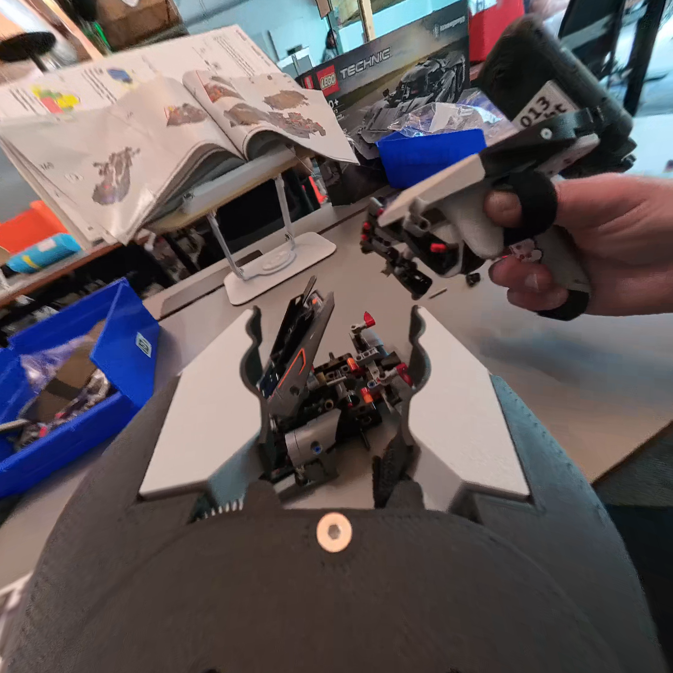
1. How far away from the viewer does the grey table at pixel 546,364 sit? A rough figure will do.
about 23 centimeters
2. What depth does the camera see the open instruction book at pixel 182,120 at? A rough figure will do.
about 39 centimeters
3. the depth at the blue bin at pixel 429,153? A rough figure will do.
about 53 centimeters
